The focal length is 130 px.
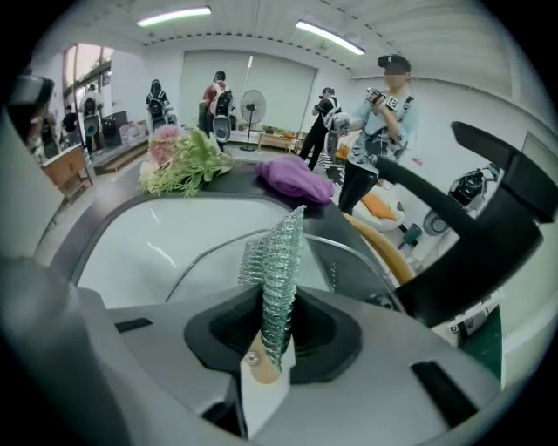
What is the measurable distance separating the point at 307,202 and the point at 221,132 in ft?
9.016

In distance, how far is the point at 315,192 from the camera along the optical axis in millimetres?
219

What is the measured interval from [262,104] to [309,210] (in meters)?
3.506

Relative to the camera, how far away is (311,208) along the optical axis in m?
0.222

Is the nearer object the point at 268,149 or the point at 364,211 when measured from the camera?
the point at 364,211

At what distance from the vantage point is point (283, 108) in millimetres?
2961

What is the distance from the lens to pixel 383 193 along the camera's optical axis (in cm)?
172.0

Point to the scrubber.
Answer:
(277, 270)

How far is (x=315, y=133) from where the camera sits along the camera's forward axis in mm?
2054

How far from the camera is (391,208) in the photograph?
4.946 ft

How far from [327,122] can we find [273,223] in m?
2.392

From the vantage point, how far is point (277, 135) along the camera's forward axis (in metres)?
3.170

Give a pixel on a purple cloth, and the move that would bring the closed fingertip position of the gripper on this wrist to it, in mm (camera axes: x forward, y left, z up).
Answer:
(296, 179), offset (107, -37, 123)

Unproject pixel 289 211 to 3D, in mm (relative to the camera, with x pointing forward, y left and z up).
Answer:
(214, -16, 15)

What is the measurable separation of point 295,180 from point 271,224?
3.30 inches

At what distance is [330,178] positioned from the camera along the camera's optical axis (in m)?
2.649

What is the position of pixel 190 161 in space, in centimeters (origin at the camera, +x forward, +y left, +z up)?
(17.7, 14.2, 9.5)

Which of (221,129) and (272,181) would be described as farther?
(221,129)

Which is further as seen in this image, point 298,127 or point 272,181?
point 298,127
